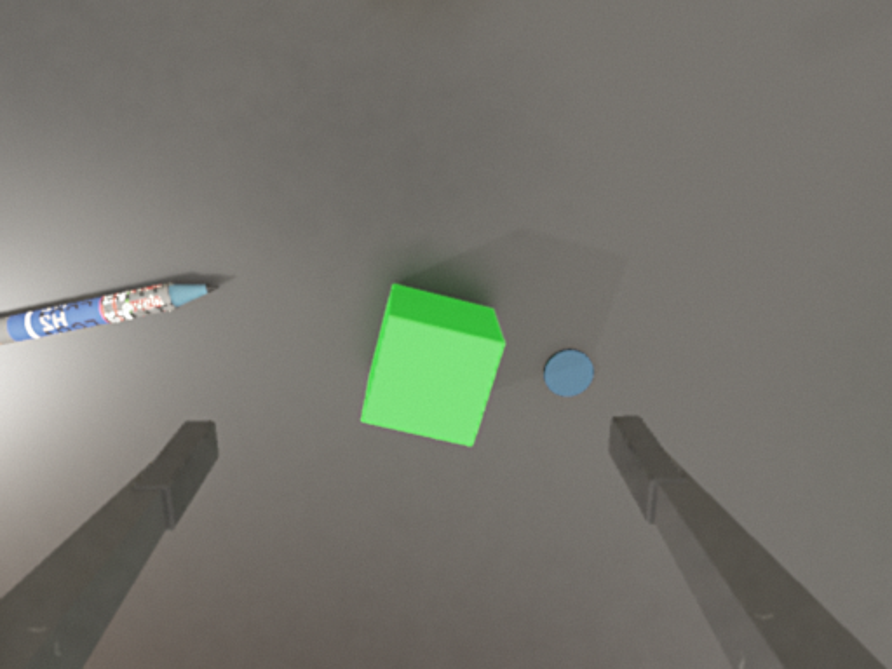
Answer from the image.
left or right from the jaws to the coin ... Right
the pen forward offset from the fingertips along the approach axis ... 11.3 cm
measured depth of the block ... 22.4 cm
the block side-to-side offset from the jaws ... Right 0.4 cm
offset from gripper axis to point (539,277) ... Right 4.4 cm / up 0.5 cm
left or right from the jaws to the pen ... Left
three-part fingertip move to point (42,185) ... Left 13.1 cm / up 3.9 cm / forward 12.1 cm
point (493,349) separation from fingertips ... 8.9 cm
